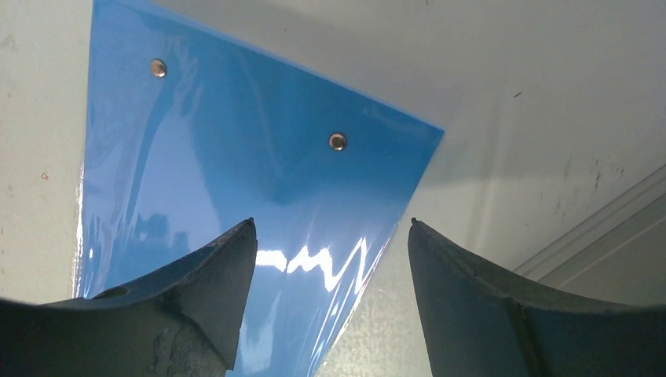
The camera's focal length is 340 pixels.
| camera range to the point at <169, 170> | 18.3 centimeters. |
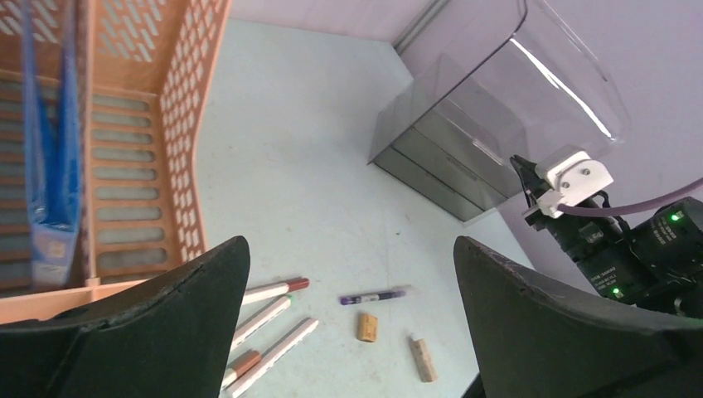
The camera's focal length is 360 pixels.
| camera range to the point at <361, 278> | 50.5 centimeters. |
